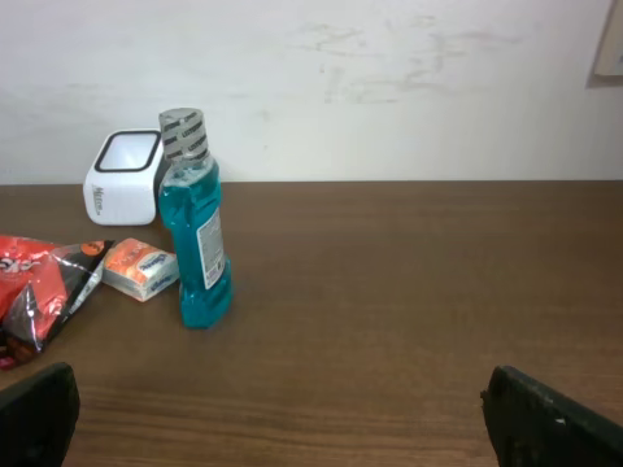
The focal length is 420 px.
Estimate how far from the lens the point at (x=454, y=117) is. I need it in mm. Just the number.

589

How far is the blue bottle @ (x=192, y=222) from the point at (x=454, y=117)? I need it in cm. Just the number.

43.0

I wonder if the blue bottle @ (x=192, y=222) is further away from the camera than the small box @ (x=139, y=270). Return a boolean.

false

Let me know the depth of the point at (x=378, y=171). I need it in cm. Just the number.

63.0

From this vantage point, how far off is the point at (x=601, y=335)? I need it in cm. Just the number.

34.9

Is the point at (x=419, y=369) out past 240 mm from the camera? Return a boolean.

true

